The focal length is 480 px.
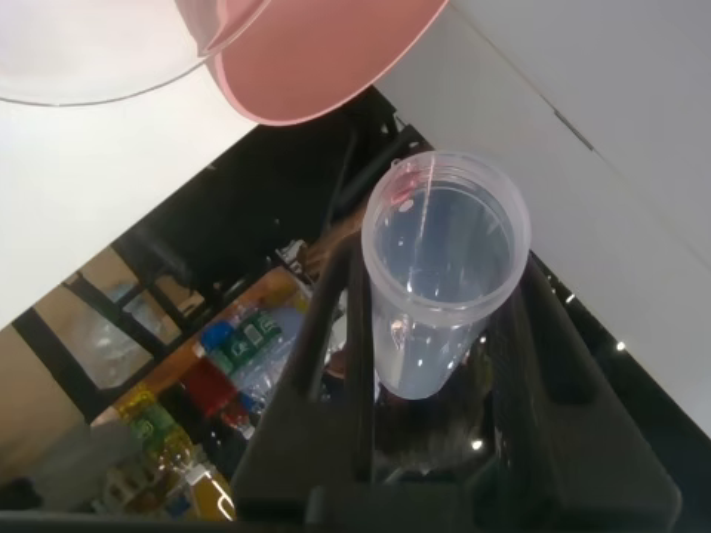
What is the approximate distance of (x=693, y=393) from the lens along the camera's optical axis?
0.50 metres

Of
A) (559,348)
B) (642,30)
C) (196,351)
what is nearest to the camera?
(559,348)

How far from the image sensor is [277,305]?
804 millimetres

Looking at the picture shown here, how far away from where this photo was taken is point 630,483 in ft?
0.21

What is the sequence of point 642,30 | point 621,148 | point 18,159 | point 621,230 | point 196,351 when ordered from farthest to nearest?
point 196,351
point 621,230
point 621,148
point 642,30
point 18,159

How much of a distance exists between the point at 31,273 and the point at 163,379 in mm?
530

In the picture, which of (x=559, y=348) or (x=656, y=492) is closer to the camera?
(x=656, y=492)

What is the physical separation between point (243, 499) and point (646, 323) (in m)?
0.54

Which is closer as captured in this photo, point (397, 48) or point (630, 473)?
point (630, 473)

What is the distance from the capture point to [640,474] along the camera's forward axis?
0.210 feet

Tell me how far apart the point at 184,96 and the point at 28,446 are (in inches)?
48.88

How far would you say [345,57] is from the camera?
10.06 inches

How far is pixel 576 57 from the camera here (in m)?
0.32

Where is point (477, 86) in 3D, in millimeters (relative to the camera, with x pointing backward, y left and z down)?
(-460, -119, -174)

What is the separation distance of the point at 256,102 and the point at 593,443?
0.624ft

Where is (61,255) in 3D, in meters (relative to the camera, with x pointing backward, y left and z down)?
(-0.330, 0.194, -0.007)

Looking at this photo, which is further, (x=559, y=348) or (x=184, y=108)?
(x=184, y=108)

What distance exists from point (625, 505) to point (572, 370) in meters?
0.03

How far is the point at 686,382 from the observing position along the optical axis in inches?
19.63

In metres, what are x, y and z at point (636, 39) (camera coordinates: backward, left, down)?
(-0.271, -0.165, -0.134)

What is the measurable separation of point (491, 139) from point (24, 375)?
119.3 cm

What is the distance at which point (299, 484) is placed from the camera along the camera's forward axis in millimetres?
68

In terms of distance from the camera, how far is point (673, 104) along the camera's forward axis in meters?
0.28
